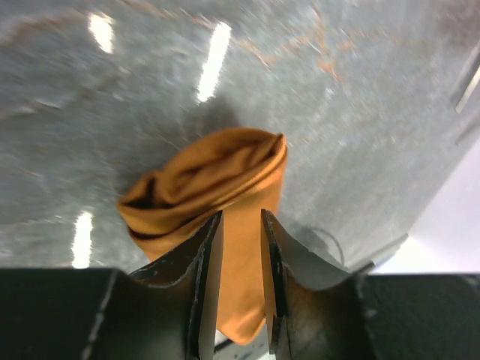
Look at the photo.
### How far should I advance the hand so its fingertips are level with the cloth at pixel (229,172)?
about 1.3 cm

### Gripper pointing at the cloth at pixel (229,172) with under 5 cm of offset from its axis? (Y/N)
Y

